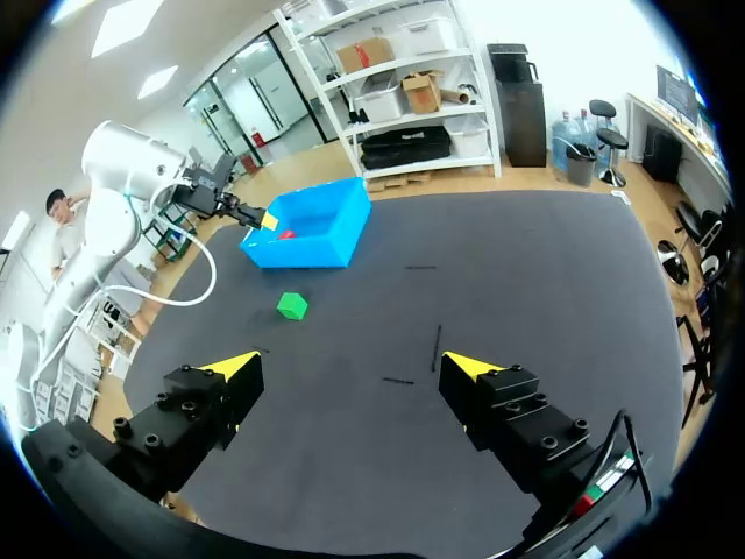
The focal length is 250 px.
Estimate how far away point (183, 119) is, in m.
3.00
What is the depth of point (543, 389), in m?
0.18
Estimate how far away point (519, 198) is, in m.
0.35
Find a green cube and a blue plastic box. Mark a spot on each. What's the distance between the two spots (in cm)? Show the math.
Green cube: at (293, 308), depth ≈ 35.3 cm
Blue plastic box: at (327, 214), depth ≈ 52.7 cm
Gap in the image plane ≈ 18.0 cm
Depth gap = 52.7 - 35.3 = 17.4 cm
Distance = sqrt(gap in the image plane^2 + depth gap^2) = sqrt(18.0^2 + 17.4^2) = 25.0 cm
